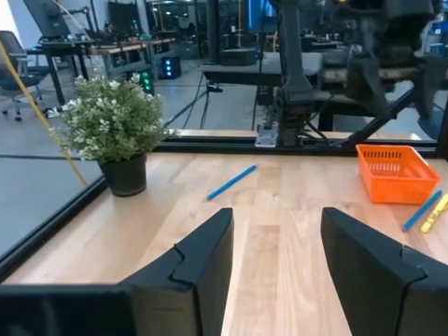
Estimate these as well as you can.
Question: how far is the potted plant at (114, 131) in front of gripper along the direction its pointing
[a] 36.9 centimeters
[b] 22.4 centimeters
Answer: a

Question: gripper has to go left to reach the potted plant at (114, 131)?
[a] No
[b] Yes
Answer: b

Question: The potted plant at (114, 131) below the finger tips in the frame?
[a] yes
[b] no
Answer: b

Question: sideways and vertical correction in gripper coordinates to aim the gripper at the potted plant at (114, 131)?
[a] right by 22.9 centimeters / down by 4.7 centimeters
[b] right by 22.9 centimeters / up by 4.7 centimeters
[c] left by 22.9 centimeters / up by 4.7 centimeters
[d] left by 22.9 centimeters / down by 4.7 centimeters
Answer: d

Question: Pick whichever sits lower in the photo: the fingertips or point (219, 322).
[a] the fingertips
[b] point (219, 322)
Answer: b

